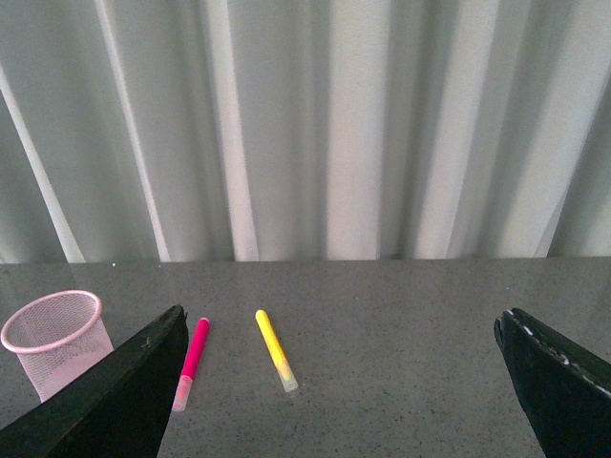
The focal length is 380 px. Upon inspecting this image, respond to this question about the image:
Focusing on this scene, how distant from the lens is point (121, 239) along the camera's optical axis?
2.279ft

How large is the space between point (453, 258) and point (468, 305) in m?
0.15

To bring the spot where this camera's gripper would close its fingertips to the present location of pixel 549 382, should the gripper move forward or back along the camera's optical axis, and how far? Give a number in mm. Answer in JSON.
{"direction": "back", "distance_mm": 20}

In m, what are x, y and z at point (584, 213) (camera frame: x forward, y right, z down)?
(0.657, 0.487, -0.036)

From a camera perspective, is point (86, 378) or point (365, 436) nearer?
point (86, 378)

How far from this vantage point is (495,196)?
652 millimetres

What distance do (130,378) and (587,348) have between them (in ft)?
1.87

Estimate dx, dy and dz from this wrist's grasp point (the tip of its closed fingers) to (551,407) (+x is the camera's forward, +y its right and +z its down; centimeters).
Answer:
(-2.0, 4.4, 1.5)

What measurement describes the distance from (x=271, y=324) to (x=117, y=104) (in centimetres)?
39.3

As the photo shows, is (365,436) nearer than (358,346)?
Yes

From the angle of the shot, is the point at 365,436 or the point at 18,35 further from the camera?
the point at 18,35

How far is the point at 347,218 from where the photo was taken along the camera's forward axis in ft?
2.08

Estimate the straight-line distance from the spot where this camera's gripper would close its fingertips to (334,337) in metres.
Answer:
0.41

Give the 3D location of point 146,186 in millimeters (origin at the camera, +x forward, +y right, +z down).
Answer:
(583, -245, -73)

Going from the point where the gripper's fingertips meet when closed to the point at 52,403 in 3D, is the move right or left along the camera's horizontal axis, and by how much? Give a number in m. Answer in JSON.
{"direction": "left", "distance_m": 0.051}

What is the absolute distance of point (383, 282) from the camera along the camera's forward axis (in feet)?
1.97

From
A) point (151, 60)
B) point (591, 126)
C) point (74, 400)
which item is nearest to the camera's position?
point (74, 400)

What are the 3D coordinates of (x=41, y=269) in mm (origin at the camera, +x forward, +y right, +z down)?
(653, -458, 62)

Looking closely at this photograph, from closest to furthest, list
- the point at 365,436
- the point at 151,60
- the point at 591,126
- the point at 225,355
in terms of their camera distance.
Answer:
the point at 365,436 < the point at 225,355 < the point at 151,60 < the point at 591,126

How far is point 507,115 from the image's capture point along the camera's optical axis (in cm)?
57.6

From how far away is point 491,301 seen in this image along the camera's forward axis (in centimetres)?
55.3

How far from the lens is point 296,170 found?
2.038 feet

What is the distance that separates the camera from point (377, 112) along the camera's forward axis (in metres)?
0.54

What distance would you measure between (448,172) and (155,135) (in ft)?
1.46

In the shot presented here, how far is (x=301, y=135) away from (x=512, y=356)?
21.22 inches

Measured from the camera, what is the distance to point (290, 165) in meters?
0.61

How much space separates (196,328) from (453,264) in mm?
424
